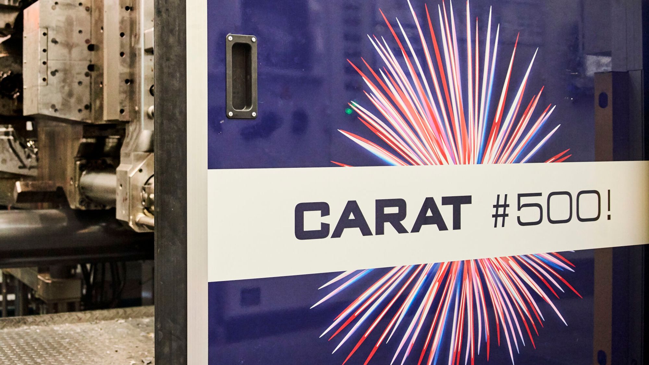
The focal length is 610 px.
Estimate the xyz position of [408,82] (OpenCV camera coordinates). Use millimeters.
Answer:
(181, -216, 1334)

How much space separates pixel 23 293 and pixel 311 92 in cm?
360

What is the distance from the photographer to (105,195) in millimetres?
2578

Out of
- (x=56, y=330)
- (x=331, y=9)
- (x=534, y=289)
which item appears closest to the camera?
(x=331, y=9)

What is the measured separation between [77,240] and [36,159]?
58 centimetres

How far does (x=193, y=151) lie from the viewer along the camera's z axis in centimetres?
116

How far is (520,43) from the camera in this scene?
1485mm

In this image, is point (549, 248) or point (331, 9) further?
point (549, 248)

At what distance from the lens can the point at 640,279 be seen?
170 cm

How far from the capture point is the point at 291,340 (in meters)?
1.26

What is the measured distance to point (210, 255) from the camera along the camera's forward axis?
46.6 inches

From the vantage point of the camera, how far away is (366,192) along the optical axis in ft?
4.30

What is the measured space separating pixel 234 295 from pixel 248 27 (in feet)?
1.72

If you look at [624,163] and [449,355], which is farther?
[624,163]

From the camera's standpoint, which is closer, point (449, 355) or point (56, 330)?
point (449, 355)

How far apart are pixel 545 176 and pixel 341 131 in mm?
573

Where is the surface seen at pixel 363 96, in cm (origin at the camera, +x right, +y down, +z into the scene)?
(8, -18, 130)

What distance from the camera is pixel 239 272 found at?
3.97 feet

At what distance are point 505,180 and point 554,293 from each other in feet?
1.08

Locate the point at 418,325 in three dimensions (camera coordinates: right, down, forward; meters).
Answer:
(0.21, 0.32, 1.38)

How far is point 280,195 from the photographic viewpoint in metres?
1.24

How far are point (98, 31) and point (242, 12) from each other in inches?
66.0

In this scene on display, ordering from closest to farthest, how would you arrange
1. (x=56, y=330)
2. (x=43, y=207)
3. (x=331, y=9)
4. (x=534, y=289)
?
(x=331, y=9)
(x=534, y=289)
(x=56, y=330)
(x=43, y=207)
